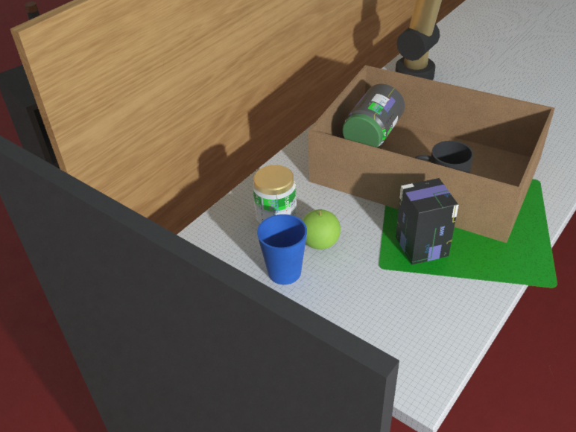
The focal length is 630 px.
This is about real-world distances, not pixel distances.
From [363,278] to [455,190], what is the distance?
21.9 centimetres

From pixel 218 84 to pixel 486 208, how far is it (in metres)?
0.598

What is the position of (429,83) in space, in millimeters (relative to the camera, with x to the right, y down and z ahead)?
(282, -265, 1260)

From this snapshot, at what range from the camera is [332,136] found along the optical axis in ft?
3.714

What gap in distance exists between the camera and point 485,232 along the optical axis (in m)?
1.095

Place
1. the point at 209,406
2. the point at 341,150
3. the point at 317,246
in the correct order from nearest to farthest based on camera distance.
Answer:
the point at 209,406, the point at 317,246, the point at 341,150

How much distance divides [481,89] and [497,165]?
29.0 cm

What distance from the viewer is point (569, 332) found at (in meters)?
2.089

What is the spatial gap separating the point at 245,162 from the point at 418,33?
489 mm

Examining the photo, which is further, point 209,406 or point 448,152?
point 448,152

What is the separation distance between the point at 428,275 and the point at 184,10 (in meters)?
0.641

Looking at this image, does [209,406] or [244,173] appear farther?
[244,173]

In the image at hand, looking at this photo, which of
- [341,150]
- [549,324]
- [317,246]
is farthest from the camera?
[549,324]

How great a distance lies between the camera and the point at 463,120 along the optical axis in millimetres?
1275

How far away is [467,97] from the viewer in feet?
4.069

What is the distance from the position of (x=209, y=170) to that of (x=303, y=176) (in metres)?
0.260

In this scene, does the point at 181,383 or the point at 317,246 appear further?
the point at 317,246

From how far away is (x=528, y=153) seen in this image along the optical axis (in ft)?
4.106

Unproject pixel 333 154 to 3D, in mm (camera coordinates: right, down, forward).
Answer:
(83, -112, 1155)

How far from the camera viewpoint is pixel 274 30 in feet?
4.569

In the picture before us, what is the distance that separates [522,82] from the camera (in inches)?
57.73

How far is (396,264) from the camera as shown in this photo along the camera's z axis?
1.060 metres

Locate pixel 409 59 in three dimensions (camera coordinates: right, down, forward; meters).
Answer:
(0.276, -0.356, 1.436)
